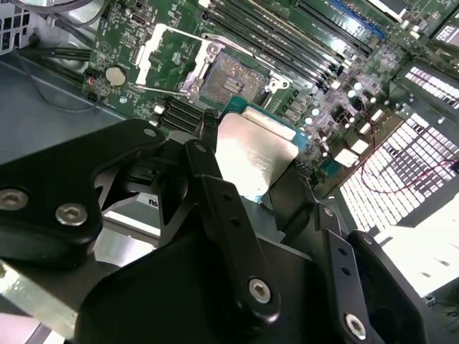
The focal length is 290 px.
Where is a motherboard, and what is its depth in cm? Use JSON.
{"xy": [316, 62], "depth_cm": 28.6}
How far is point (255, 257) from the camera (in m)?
0.07
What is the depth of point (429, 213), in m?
0.21
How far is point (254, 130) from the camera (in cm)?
13.8
